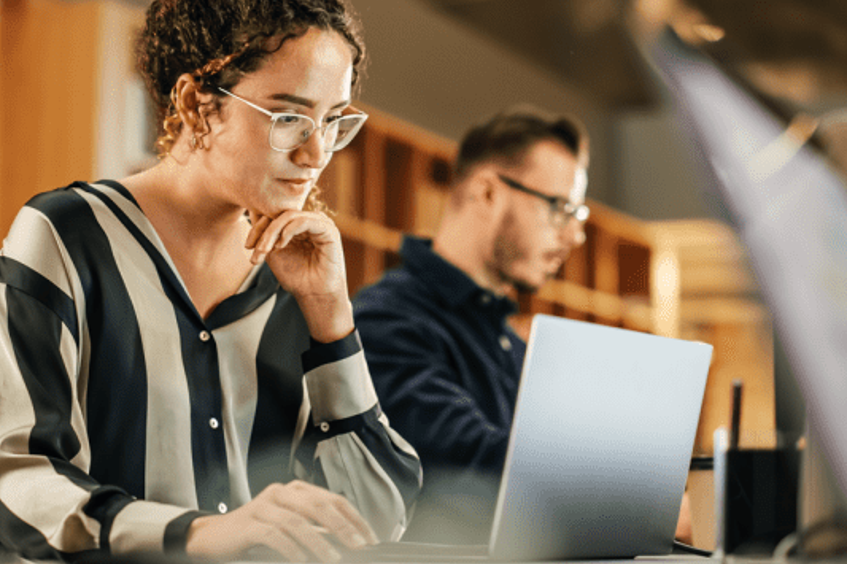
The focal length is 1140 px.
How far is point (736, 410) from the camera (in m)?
1.098
